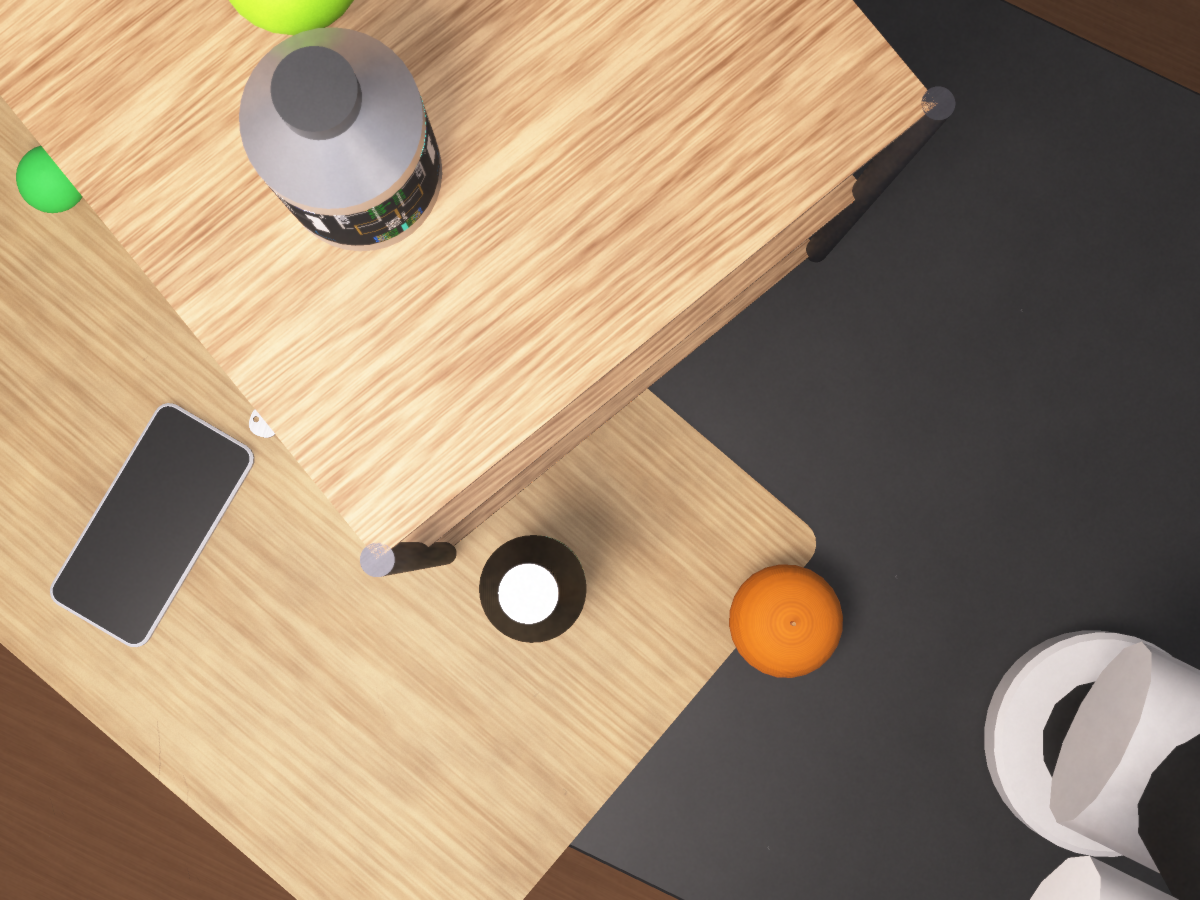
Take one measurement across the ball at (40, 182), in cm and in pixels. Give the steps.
Actual size ≈ 3.9 cm
Opposite edges: (21, 159), (63, 210)
Size in pixels = sqrt((63 - 21)^2 + (210 - 159)^2) = 66 px
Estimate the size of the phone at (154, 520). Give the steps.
Actual size ≈ 14.5 cm
Opposite edges: (93, 624), (211, 425)
Size in pixels = sqrt((211 - 93)^2 + (624 - 425)^2) = 231 px
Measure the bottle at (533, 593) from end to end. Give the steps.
Actual size ≈ 5.9 cm
Opposite edges: (533, 535), (533, 642)
Size in pixels = 642 - 535 = 107 px
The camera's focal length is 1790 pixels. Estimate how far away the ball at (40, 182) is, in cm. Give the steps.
Depth = focal length * actual size / size in pixels = 1790 * 3.9 / 66 = 105.8 cm
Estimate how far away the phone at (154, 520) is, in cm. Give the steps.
Depth = focal length * actual size / size in pixels = 1790 * 14.5 / 231 = 112.4 cm
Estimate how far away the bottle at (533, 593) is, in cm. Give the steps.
Depth = focal length * actual size / size in pixels = 1790 * 5.9 / 107 = 98.7 cm
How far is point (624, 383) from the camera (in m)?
0.95
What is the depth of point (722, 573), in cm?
114.0
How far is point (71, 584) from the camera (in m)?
1.13
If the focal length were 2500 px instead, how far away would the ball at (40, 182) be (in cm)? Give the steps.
Depth = focal length * actual size / size in pixels = 2500 * 3.9 / 66 = 147.7 cm
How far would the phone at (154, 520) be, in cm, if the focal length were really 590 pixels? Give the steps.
Depth = focal length * actual size / size in pixels = 590 * 14.5 / 231 = 37.0 cm
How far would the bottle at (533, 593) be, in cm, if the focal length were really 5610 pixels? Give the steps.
Depth = focal length * actual size / size in pixels = 5610 * 5.9 / 107 = 309.3 cm
